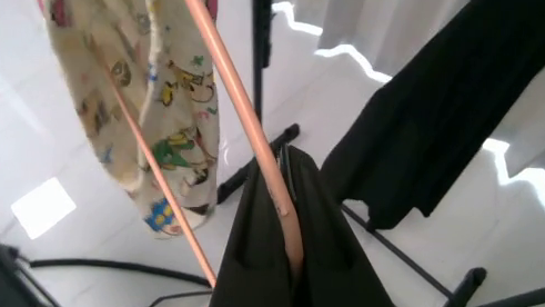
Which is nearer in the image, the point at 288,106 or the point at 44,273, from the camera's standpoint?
the point at 44,273

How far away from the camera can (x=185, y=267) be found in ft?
3.453

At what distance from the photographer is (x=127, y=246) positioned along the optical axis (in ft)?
3.534

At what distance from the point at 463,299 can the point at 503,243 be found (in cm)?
24.4

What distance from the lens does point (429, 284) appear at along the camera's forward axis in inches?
42.77

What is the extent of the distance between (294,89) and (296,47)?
215mm

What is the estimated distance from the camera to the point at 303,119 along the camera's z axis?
137.4cm

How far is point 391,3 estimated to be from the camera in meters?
1.245

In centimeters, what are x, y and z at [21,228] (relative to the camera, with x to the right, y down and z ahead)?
(-81.2, 24.2, 109.4)

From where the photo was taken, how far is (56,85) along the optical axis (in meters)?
1.378

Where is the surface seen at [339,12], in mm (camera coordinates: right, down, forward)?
(249, -529, 1389)

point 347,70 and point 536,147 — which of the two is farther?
point 347,70

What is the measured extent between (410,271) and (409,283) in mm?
34

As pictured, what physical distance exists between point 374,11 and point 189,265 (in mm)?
1074

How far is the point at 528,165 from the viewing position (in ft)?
3.889

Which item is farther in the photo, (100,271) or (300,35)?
(300,35)

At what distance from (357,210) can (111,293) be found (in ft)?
2.643

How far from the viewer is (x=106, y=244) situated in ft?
3.541

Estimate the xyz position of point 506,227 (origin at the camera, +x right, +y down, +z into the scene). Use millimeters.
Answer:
(738, 234, 1161)

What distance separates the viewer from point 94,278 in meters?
1.030

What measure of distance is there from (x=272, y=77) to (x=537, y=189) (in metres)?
0.994
